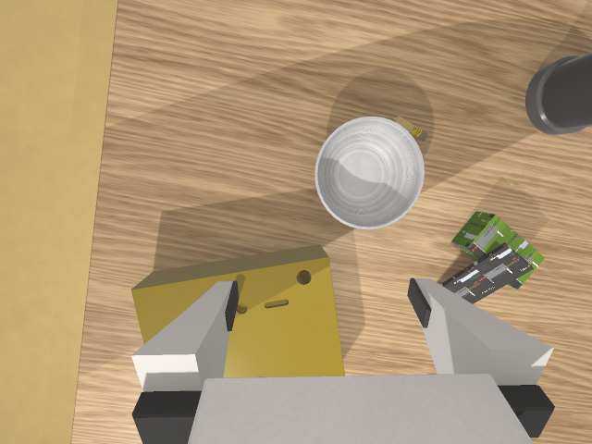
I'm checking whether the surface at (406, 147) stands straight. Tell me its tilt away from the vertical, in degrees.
23°

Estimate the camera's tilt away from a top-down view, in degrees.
9°

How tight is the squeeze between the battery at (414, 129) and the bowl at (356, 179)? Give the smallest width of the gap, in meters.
0.025 metres

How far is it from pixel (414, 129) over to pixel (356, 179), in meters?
0.090 metres

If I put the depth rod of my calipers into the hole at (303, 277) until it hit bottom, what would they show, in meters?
0.030 metres

